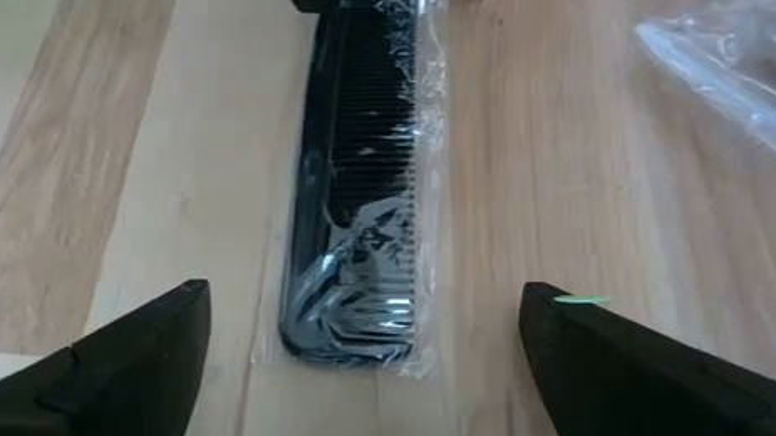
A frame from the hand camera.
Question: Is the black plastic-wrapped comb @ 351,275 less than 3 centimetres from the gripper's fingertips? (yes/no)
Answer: yes

